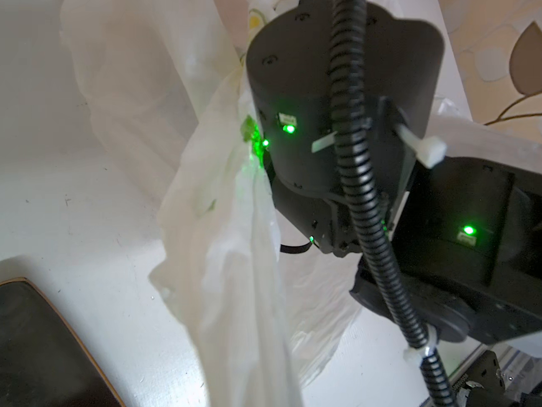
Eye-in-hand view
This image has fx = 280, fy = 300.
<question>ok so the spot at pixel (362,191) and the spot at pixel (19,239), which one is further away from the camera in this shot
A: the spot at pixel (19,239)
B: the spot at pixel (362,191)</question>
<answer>A</answer>
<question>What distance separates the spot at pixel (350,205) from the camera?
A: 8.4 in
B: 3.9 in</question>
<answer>B</answer>
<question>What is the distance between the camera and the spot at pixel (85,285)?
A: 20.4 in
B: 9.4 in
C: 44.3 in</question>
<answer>B</answer>
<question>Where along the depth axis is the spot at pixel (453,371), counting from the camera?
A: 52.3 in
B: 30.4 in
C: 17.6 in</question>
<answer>C</answer>
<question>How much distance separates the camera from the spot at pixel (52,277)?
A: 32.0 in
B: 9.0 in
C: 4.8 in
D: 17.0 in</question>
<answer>B</answer>
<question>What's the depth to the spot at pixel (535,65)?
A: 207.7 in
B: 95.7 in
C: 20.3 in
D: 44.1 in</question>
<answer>C</answer>
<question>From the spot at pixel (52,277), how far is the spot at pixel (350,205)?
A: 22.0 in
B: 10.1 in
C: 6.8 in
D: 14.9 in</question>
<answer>B</answer>
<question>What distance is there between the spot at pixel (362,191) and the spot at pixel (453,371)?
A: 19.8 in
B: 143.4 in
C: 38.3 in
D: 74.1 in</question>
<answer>A</answer>
